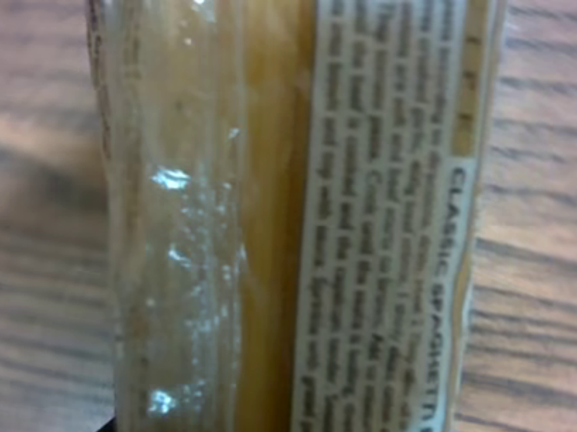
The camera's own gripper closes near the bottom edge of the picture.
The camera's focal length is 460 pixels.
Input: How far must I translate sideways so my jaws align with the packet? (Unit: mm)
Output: 3mm right.
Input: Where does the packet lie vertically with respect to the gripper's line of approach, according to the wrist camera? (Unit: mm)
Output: 63mm up.
